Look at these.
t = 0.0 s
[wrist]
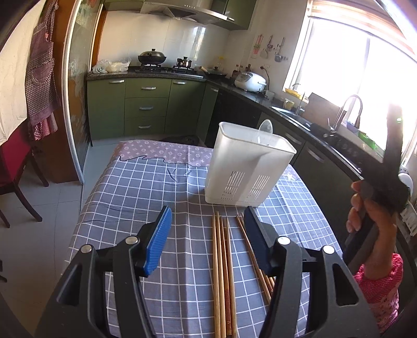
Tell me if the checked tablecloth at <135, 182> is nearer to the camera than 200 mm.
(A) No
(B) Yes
A
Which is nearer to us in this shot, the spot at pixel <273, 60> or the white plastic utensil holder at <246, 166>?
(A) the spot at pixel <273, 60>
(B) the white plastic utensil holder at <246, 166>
B
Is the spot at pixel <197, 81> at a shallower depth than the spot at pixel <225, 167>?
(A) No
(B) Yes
A
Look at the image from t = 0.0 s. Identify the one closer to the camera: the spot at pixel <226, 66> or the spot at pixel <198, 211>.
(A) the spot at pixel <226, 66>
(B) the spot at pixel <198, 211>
B
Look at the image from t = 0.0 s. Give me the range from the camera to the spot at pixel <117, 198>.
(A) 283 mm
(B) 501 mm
A
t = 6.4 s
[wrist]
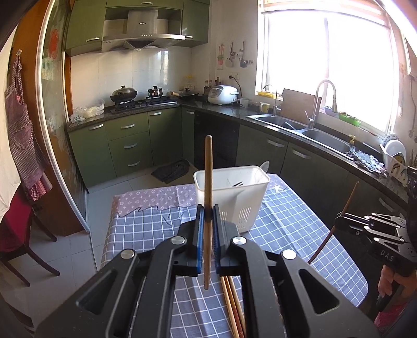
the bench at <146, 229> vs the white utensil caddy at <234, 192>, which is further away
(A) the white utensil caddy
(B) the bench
B
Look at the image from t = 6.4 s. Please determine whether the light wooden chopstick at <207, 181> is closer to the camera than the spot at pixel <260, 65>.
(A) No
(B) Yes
B
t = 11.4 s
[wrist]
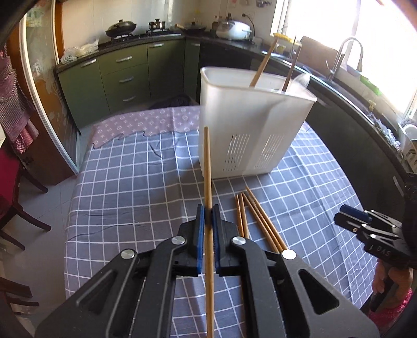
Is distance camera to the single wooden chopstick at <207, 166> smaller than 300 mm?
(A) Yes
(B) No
A
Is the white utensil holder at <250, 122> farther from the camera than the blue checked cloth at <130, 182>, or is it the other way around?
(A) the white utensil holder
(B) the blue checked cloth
B
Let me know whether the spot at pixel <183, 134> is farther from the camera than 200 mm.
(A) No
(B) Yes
B
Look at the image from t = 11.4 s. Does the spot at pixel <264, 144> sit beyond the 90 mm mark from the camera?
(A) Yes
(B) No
A
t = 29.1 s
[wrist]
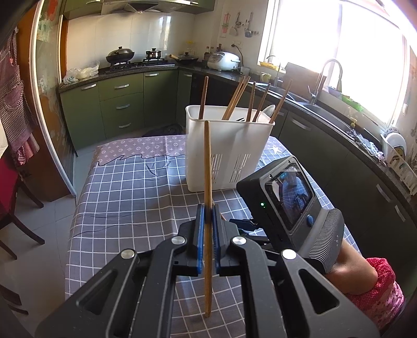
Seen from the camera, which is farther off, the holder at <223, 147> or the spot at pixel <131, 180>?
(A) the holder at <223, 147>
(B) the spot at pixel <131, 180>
B
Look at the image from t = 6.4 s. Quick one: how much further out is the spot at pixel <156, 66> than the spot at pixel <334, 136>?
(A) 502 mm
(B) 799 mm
B
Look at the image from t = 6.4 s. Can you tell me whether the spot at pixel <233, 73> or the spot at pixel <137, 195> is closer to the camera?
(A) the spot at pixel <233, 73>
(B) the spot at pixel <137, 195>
B
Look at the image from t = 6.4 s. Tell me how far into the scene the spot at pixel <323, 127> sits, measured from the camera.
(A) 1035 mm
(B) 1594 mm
A
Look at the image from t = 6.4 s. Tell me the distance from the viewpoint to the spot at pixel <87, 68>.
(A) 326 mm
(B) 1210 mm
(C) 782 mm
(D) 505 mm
B
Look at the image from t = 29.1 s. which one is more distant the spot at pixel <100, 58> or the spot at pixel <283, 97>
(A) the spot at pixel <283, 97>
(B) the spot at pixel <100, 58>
B
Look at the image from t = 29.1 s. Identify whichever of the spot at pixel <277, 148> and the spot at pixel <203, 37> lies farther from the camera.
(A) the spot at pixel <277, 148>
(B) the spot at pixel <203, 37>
B
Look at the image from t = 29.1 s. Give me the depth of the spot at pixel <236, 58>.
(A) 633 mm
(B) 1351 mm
B
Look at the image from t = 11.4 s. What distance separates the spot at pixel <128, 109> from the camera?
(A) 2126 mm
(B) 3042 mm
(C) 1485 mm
C
